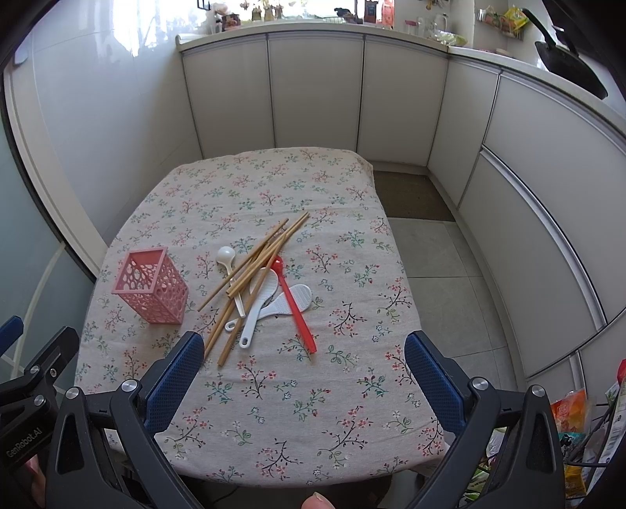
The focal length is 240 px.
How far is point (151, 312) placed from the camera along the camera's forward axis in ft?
0.97

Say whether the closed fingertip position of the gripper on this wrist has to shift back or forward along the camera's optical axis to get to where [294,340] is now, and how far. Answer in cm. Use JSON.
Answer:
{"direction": "forward", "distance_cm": 18.7}

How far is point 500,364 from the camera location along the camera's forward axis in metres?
0.53

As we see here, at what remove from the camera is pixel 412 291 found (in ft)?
2.38

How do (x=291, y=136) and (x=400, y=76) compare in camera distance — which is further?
(x=291, y=136)

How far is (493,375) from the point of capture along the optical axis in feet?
1.69

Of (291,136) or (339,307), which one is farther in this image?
(291,136)

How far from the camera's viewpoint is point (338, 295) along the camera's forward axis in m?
0.36

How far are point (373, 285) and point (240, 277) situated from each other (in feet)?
0.68

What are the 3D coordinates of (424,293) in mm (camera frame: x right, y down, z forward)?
(391, 96, 718)

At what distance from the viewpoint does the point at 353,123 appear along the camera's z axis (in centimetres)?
96.3

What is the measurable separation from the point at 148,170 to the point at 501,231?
124.2cm

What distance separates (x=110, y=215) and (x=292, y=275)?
23.47 inches

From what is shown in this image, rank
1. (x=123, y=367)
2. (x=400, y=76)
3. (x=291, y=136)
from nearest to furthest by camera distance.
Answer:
1. (x=123, y=367)
2. (x=400, y=76)
3. (x=291, y=136)

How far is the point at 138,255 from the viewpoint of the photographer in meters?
0.29

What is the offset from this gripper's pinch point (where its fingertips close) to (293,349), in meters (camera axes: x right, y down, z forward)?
(-0.017, 0.077, 0.179)

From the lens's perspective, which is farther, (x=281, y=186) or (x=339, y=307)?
(x=281, y=186)

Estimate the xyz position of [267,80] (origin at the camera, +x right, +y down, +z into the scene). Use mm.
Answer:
(-164, -794, 806)

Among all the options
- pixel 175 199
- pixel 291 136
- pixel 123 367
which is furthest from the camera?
pixel 291 136

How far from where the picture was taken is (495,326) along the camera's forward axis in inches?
24.28

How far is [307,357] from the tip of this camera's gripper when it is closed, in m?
0.19

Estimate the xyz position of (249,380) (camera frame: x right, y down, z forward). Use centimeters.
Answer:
(-7.2, 15.0, 27.9)

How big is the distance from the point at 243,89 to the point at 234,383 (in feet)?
3.60

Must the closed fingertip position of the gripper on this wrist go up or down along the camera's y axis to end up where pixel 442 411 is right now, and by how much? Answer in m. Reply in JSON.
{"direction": "down", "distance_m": 0.017}

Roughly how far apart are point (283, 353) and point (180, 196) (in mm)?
478

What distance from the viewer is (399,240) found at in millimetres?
873

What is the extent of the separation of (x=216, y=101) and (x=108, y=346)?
1.07 metres
